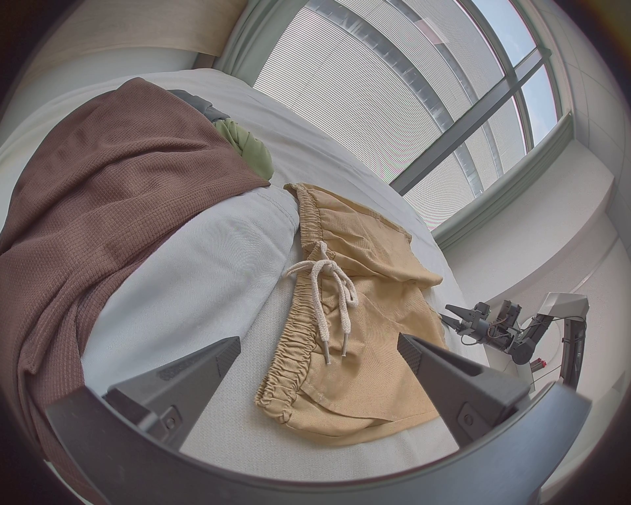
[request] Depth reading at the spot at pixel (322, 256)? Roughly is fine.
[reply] 187 millimetres
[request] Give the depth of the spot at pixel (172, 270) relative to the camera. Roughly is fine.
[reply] 86 millimetres
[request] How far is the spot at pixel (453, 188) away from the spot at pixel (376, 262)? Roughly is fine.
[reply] 1730 millimetres
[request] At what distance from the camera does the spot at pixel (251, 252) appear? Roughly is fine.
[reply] 146 millimetres
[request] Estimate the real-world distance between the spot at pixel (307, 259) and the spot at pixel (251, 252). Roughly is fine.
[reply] 69 millimetres
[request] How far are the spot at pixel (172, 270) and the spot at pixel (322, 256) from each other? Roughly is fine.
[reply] 140 millimetres
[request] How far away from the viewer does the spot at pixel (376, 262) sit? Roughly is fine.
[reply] 237 millimetres
